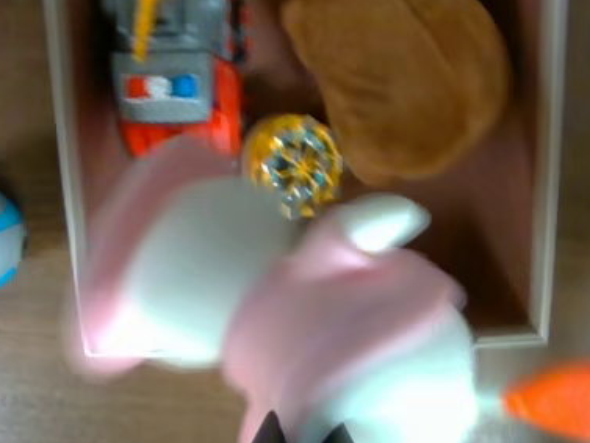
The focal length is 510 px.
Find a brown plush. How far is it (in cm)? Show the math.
Pixel: (398, 44)
Edge pixels: (322, 94), (491, 18)
Apparent size = sqrt((491 - 322)**2 + (94 - 18)**2) = 185 px
Real size ~ 7.6 cm
Distance from the camera = focal length * real size / apparent size = 510 * 7.6 / 185 = 21.0 cm
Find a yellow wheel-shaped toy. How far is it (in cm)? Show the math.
Pixel: (291, 162)
Edge pixels: (260, 123), (332, 199)
Apparent size = sqrt((332 - 260)**2 + (199 - 123)**2) = 105 px
Real size ~ 5.6 cm
Distance from the camera = focal length * real size / apparent size = 510 * 5.6 / 105 = 27.2 cm
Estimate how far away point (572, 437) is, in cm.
32.1
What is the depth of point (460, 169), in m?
0.287
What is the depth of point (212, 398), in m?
0.309
